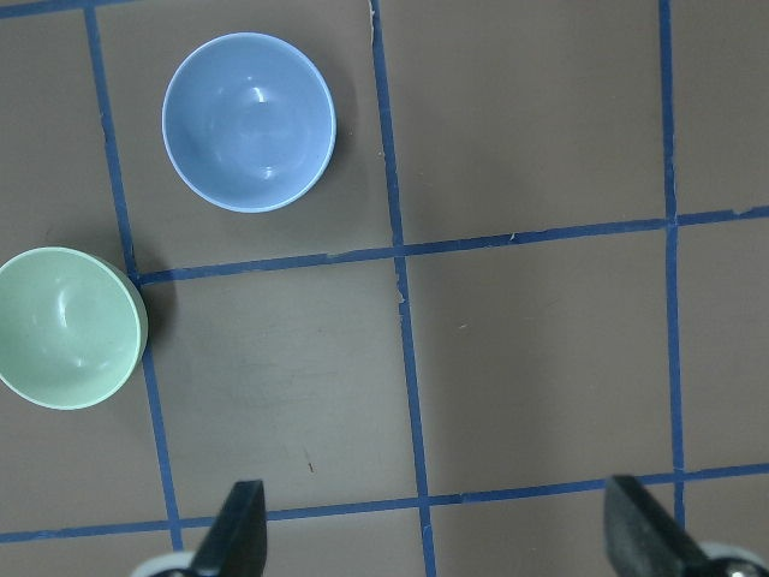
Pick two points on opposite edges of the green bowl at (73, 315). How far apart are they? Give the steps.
True size ≈ 13.2 cm
Opposite edges: (73, 250), (73, 408)
Apparent size = 408 - 250 = 158 px
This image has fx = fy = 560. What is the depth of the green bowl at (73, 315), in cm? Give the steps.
Depth = focal length · true size / apparent size = 560 · 13.2 / 158 = 46.8 cm
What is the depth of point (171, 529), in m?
0.54
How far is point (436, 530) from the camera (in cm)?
53.3
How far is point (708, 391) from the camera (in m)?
0.51
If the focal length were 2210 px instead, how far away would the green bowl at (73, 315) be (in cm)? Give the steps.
Depth = focal length · true size / apparent size = 2210 · 13.2 / 158 = 184.6 cm
